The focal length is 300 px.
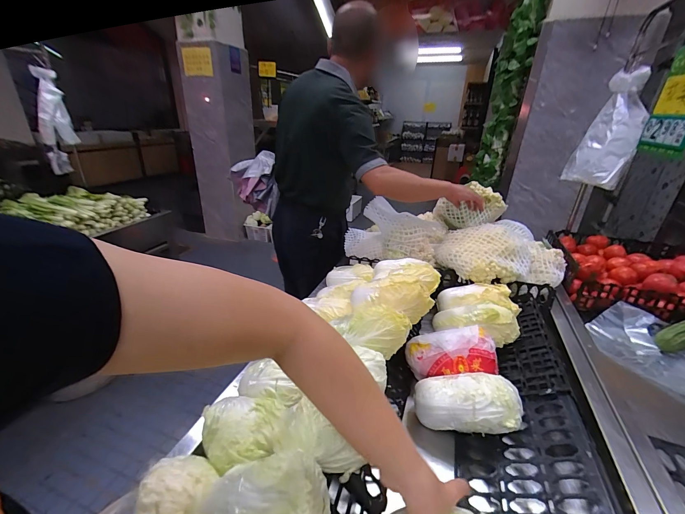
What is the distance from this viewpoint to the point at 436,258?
93.7 centimetres

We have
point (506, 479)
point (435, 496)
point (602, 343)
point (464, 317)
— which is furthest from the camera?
point (602, 343)

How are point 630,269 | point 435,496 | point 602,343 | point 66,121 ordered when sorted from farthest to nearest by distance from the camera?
point 66,121 > point 630,269 > point 602,343 > point 435,496

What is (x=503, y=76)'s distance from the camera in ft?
5.962

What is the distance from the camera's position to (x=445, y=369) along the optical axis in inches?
24.03

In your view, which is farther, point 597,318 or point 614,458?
point 597,318

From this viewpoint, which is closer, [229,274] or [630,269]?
[229,274]

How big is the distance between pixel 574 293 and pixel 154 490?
1.092 metres

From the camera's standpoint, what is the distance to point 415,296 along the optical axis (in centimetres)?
61.5

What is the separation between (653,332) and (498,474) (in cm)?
68.2

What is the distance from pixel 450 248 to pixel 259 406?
0.677m

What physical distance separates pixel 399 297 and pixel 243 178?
872 mm

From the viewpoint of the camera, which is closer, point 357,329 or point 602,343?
point 357,329

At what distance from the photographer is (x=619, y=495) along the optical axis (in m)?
0.464

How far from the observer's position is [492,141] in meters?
2.111

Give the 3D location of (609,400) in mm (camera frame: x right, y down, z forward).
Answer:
(521, 281, 593)

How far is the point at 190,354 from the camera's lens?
224 mm

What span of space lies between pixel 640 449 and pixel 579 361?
0.657 ft

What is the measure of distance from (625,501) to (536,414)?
0.475 feet

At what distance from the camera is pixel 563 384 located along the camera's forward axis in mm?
537

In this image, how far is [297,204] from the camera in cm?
115.7

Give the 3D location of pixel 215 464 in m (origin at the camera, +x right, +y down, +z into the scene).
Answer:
(-0.170, 0.277, 0.407)

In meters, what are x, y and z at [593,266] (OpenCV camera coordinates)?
(0.796, 0.031, 0.963)
